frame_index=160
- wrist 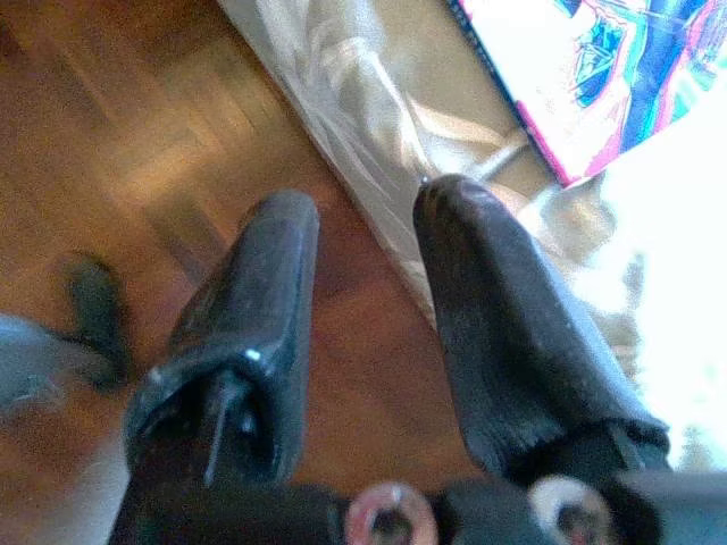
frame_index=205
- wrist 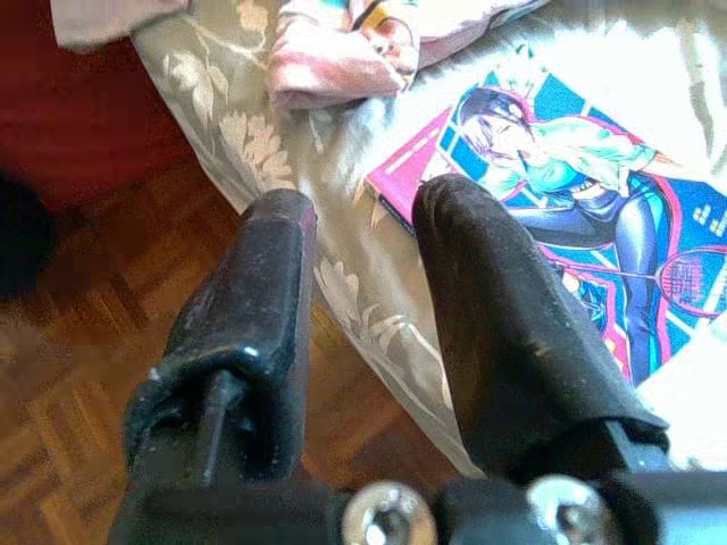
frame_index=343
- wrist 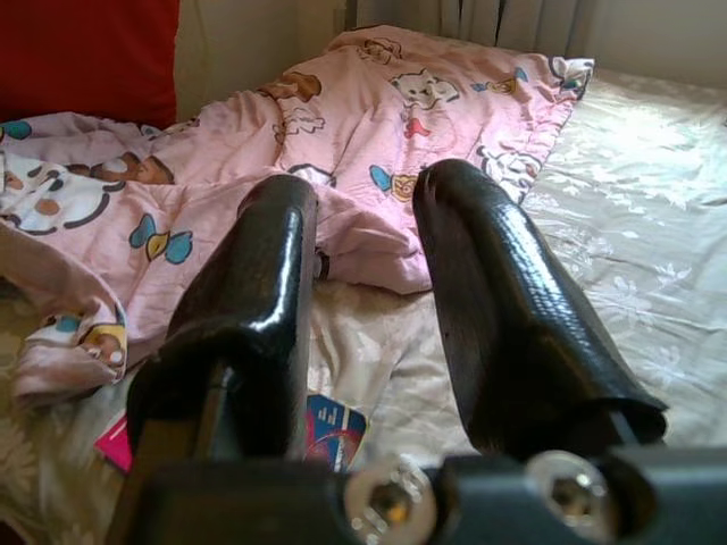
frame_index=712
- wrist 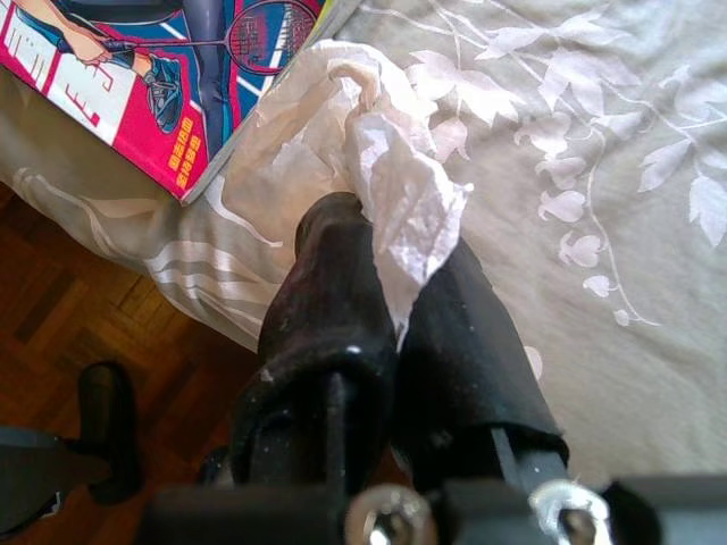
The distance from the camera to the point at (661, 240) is 28 centimeters.
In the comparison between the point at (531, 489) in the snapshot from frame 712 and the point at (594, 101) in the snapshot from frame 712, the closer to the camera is the point at (531, 489) in the snapshot from frame 712.
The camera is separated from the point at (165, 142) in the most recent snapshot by 26 centimeters.
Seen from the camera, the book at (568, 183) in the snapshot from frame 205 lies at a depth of 30 centimeters.
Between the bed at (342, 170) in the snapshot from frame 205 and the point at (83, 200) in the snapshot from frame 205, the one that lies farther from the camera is the point at (83, 200) in the snapshot from frame 205.
